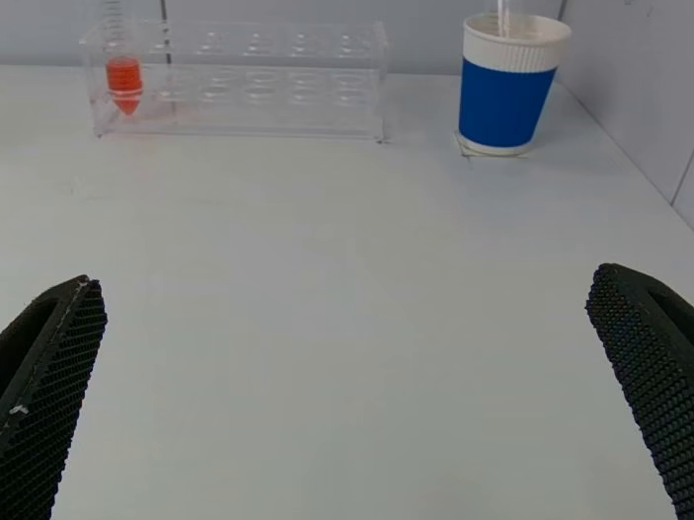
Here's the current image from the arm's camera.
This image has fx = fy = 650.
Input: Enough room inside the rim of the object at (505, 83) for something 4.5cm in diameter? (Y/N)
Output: Y.
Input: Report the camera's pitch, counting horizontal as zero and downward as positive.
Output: 33°.
